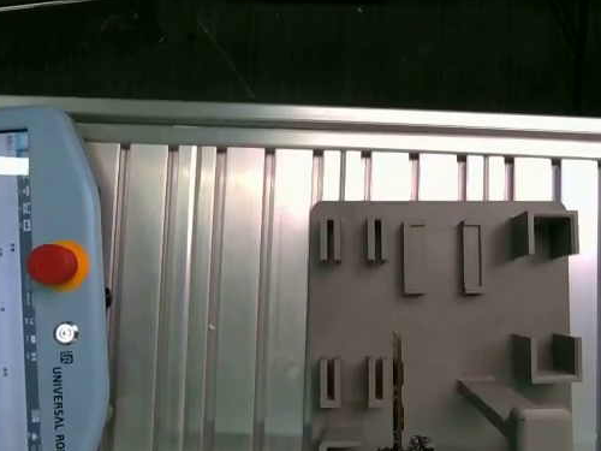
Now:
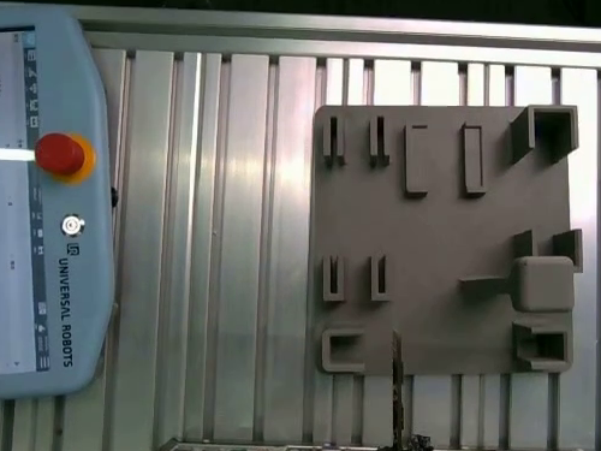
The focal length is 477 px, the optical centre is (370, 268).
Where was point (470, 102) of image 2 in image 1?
[469, 195]
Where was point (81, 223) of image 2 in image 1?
[74, 329]
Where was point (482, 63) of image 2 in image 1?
[481, 154]
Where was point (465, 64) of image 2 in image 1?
[464, 155]
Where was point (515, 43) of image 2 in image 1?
[514, 134]
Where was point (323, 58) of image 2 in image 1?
[320, 150]
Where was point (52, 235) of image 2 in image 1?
[45, 343]
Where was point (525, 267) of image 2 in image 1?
[524, 422]
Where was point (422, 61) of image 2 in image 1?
[420, 153]
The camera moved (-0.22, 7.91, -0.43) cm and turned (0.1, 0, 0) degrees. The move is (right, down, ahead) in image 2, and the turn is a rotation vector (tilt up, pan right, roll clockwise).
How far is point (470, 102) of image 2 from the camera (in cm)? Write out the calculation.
Match in image 1: (469, 195)
Lens distortion: small
Without the rotation = (469, 195) rotated by (-0.1, 0, 0) degrees = (469, 196)
Shift in y = 196 − 102 = 94 px
Pixels from centre = 196 − 268 = -72 px
Depth = (focal length × move down − pixels from centre × move ahead) / shift = (477 × 7.91 − (-72) × (-0.43)) / 94 = (3773.07 − 30.96) / 94 = 3742.11 / 94 = 39.8 cm
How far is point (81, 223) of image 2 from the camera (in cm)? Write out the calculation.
Match in image 1: (74, 329)
Lens distortion: small
Without the rotation = (74, 329) rotated by (-0.1, 0, 0) degrees = (74, 330)
Shift in y = 330 − 223 = 107 px
Pixels from centre = 330 − 268 = 62 px
Depth = (focal length × move down − pixels from centre × move ahead) / shift = (477 × 7.91 − 62 × (-0.43)) / 107 = (3773.07 − (-26.66)) / 107 = 3799.73 / 107 = 35.5 cm
